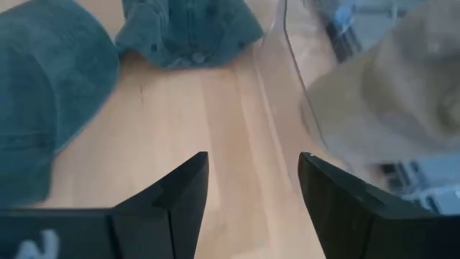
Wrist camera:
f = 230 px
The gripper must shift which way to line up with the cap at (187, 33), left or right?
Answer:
left
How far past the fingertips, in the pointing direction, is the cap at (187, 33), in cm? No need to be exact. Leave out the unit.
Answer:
23
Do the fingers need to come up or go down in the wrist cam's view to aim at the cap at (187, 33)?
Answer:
up
